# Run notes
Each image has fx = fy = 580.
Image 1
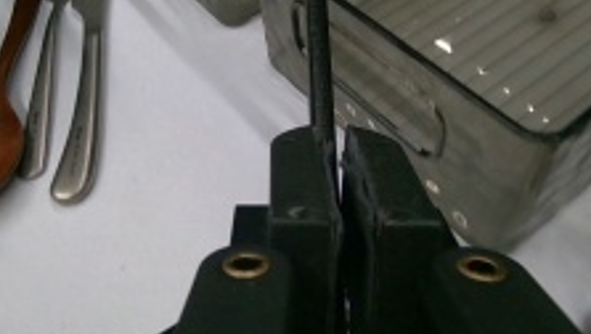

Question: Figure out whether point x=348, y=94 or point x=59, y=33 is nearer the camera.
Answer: point x=348, y=94

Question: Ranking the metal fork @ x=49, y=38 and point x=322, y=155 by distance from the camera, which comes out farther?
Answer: the metal fork @ x=49, y=38

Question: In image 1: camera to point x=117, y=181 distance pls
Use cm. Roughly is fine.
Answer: about 26 cm

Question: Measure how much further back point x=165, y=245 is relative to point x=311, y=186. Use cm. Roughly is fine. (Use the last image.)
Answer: about 16 cm

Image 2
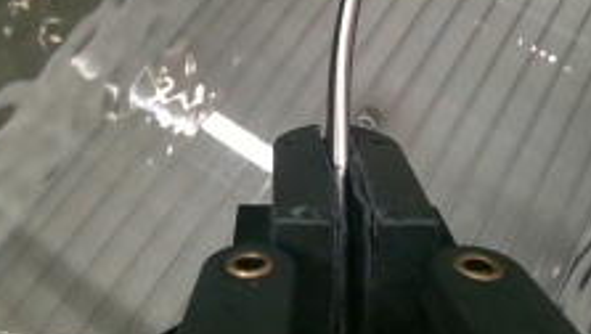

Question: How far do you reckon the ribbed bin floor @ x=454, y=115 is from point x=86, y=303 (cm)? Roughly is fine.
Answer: about 13 cm

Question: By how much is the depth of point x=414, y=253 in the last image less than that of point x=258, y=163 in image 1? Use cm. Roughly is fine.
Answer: 18 cm

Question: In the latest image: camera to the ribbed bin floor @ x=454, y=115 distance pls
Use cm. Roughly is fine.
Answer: about 19 cm

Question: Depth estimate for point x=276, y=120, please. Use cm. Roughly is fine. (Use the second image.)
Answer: about 19 cm

